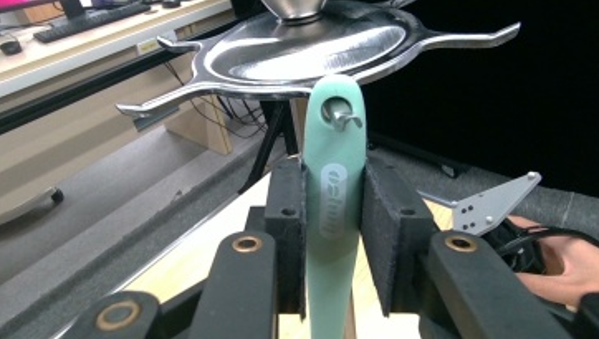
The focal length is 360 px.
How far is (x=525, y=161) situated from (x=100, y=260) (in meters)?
1.641

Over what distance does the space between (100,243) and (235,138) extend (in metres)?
0.835

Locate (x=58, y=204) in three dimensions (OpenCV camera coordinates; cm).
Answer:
(-115.1, 16.6, 169.5)

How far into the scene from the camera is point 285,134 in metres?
1.714

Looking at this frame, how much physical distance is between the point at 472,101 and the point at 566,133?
30.5 centimetres

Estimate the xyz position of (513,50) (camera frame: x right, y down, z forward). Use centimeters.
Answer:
(66.6, -37.1, 111.3)

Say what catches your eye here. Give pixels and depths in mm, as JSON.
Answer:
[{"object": "pale green spatula", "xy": [331, 217], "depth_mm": 113}]

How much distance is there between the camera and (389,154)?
1728 mm

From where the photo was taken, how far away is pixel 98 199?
1.686m

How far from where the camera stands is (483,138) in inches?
53.29

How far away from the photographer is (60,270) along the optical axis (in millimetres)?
1360

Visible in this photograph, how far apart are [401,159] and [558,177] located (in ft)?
2.021

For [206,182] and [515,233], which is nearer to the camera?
[515,233]

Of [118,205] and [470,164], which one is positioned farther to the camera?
[118,205]

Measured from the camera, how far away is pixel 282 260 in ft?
0.259

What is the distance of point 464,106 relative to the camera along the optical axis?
1.328 m

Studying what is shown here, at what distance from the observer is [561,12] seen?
0.981 m

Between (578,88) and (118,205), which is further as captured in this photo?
(118,205)
